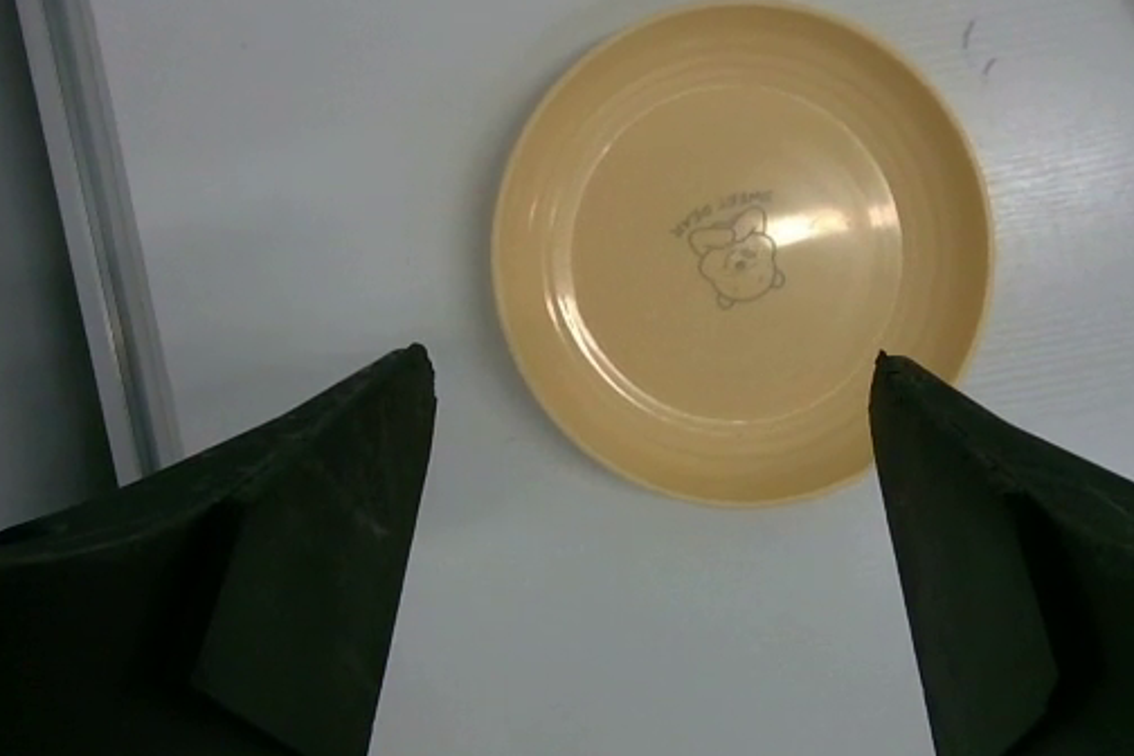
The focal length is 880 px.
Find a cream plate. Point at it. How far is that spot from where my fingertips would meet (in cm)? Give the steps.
Where the fingertips would meet: pixel (656, 376), depth ~ 14.9 cm
Cream plate: pixel (745, 203), depth ~ 36.2 cm
Ahead = object depth - fingertip depth = 36.2 - 14.9 = 21.3 cm
Right of the fingertips ~ 2.7 cm
Down from the fingertips ~ -4.4 cm
Straight-line distance = sqrt(ahead**2 + right**2 + down**2) = sqrt(21.3**2 + 2.7**2 + (-4.4)**2) = 21.9 cm
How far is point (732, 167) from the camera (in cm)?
36.1
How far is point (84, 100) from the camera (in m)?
0.34
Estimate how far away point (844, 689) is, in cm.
37.7
